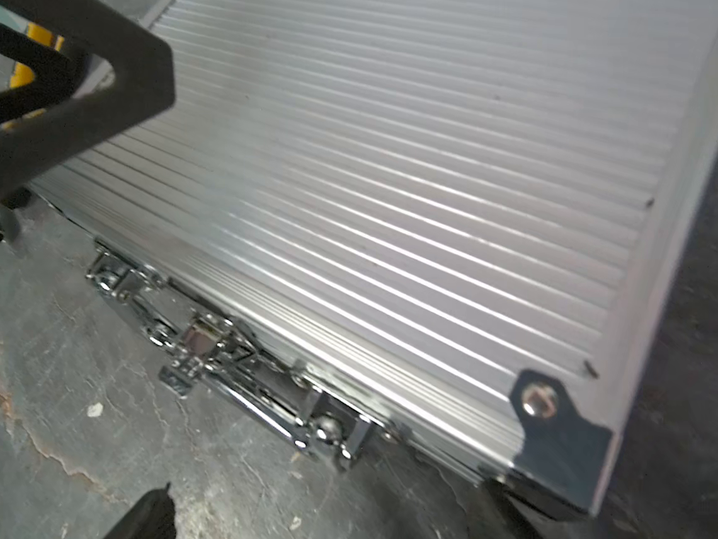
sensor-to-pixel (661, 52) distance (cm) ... 12.5
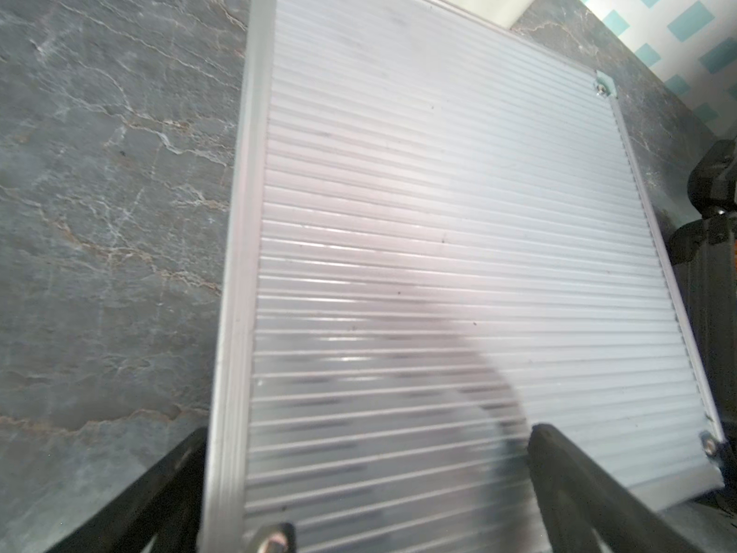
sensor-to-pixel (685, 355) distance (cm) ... 14.4
